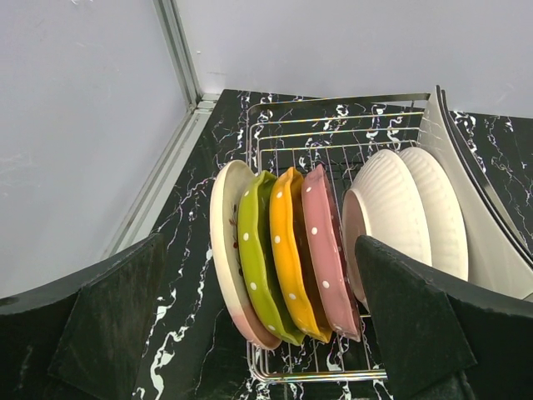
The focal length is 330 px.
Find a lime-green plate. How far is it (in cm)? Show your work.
Position in the image: (252, 221)
Edges: (251, 183), (279, 338)
Span in the image = sqrt((279 - 251)**2 + (338 - 183)**2) = 158 px
Actual span ~ 15.1 cm
Depth = focal length * actual span / span in the image = 330 * 15.1 / 158 = 31.5 cm
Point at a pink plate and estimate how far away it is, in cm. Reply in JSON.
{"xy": [322, 225], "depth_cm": 28.7}
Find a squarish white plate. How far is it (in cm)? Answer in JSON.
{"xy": [437, 195], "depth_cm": 27.7}
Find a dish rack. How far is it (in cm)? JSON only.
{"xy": [337, 132], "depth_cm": 63.4}
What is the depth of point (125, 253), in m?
0.116
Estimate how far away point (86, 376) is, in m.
0.082
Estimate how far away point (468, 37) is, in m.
0.541
